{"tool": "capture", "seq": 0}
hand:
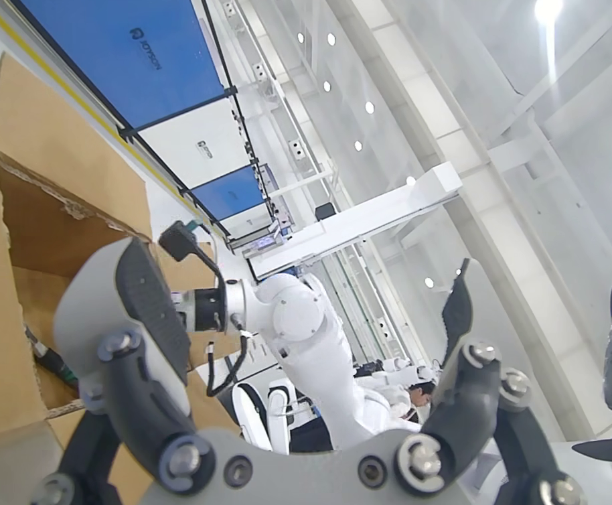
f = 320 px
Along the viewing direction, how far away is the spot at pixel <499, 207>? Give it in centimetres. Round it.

About 489 cm.

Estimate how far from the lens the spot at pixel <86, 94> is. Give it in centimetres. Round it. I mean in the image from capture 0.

About 244 cm.

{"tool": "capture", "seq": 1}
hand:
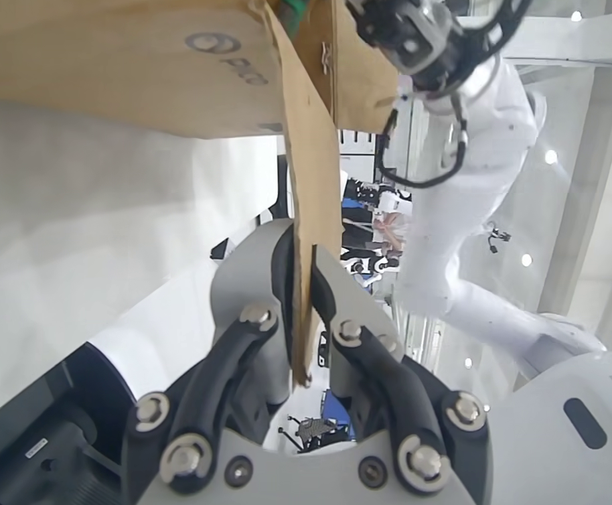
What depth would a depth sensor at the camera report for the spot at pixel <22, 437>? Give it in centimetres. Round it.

About 54 cm.

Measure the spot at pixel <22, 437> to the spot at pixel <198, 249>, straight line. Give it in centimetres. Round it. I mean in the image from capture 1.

About 51 cm.

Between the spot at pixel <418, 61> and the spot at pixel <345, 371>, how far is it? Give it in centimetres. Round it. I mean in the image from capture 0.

About 589 cm.

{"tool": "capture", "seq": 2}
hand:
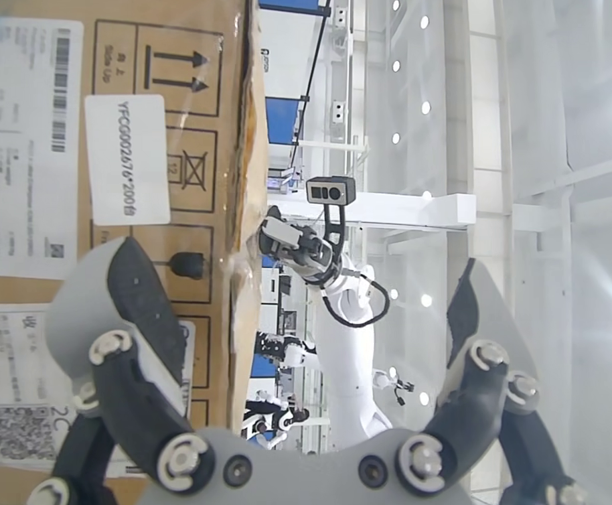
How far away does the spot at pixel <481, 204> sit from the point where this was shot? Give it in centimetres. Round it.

About 503 cm.

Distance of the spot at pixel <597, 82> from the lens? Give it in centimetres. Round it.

About 360 cm.

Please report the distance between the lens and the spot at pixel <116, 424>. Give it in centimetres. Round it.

About 7 cm.

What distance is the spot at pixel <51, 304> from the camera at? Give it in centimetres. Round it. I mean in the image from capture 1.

About 22 cm.

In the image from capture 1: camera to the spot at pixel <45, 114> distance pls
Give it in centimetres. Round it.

About 20 cm.

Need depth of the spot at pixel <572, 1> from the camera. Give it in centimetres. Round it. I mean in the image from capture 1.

About 408 cm.

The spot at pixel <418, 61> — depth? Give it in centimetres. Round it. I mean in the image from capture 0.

About 503 cm.

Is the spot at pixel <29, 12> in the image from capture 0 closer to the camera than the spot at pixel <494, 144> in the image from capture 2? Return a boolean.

True

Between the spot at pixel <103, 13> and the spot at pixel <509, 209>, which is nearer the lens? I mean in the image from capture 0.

The spot at pixel <103, 13>.

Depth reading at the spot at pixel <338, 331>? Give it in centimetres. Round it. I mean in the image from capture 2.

About 49 cm.

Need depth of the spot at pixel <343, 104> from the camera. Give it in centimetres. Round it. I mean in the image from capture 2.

About 630 cm.

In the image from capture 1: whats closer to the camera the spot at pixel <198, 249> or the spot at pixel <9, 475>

The spot at pixel <198, 249>.

